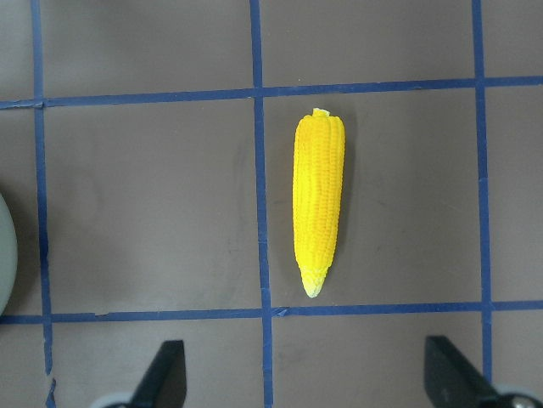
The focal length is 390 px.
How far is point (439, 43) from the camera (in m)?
0.411
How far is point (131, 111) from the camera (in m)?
0.425
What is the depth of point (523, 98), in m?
0.410
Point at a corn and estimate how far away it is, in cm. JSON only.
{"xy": [319, 144], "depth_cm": 37.3}
